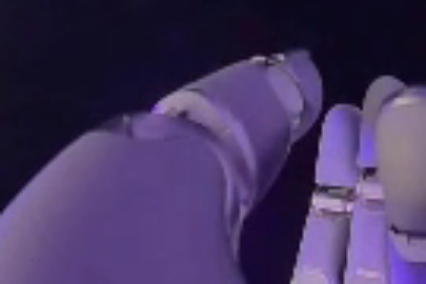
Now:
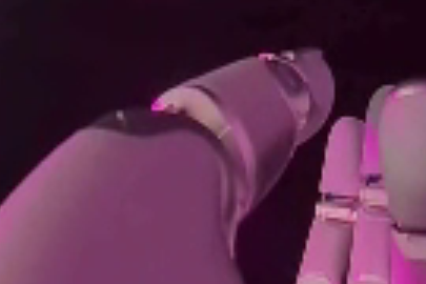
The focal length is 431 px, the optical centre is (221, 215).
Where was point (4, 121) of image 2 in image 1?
out of view
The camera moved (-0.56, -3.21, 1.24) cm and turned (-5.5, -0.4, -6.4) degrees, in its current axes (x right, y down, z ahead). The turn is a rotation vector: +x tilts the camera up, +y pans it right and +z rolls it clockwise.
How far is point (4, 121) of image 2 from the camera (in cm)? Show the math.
Match in image 1: out of view, so can't triangulate
Estimated depth ≈ 99.2 cm
